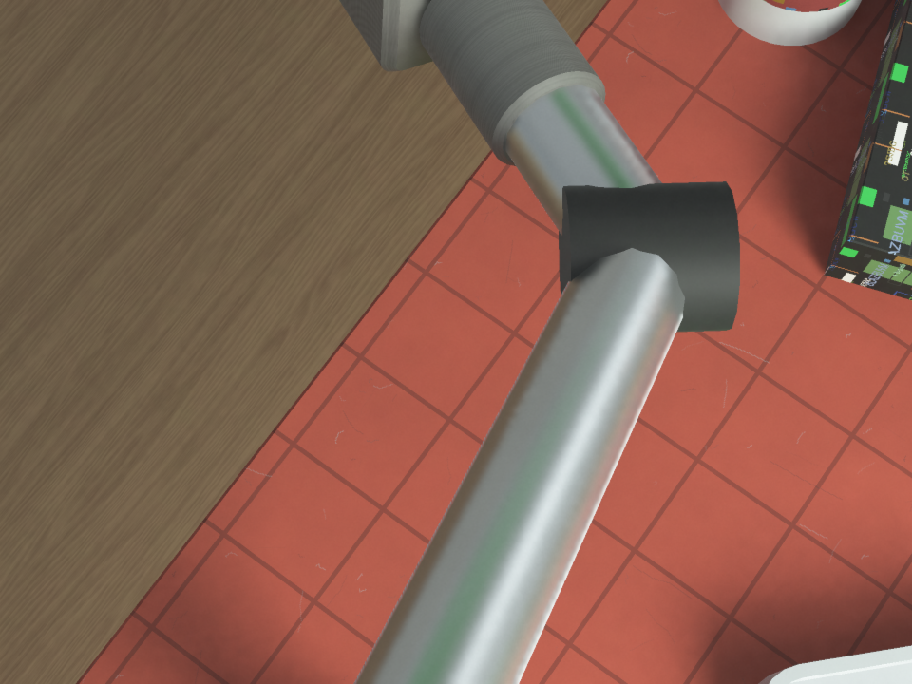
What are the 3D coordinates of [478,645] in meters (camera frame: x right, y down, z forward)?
(0.006, 0.084, 0.429)

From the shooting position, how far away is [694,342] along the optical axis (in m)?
0.846

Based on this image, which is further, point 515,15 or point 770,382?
point 770,382

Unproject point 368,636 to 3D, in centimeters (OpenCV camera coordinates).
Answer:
(-4.5, 15.2, 80.1)

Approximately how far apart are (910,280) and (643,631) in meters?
0.233

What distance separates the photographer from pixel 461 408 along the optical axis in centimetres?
83.6

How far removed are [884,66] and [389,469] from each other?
0.353m

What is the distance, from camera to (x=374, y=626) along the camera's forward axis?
803mm

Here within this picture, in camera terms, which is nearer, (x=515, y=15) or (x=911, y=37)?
(x=515, y=15)

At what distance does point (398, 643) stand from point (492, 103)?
9.31 inches

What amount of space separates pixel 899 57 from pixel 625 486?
0.272 m

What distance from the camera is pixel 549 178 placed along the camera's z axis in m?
0.572

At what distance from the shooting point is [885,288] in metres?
0.847

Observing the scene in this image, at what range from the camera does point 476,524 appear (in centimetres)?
45.6

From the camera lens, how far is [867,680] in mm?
792

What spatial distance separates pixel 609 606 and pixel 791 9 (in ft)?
1.116

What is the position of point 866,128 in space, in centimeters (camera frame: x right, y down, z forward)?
(22.7, -11.8, 86.1)

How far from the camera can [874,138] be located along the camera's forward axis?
82.0 centimetres

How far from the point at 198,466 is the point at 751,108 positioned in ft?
2.897

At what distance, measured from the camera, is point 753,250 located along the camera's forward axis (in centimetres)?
86.1
